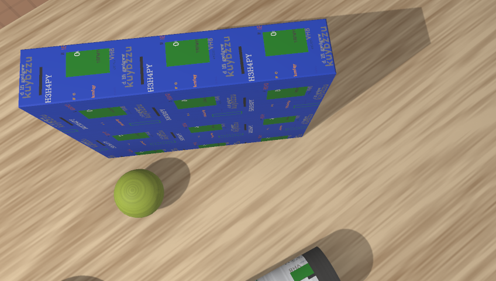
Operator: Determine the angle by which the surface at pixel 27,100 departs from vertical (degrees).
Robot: 90°
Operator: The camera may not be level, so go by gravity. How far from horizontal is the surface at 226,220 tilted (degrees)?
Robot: 0°
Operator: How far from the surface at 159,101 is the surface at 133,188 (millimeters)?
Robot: 108 millimetres
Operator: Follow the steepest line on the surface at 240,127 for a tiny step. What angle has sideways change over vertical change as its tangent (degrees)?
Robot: 0°
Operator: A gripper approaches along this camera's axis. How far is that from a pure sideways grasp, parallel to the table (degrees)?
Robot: 76°
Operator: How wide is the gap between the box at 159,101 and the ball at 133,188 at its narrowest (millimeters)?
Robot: 18 millimetres
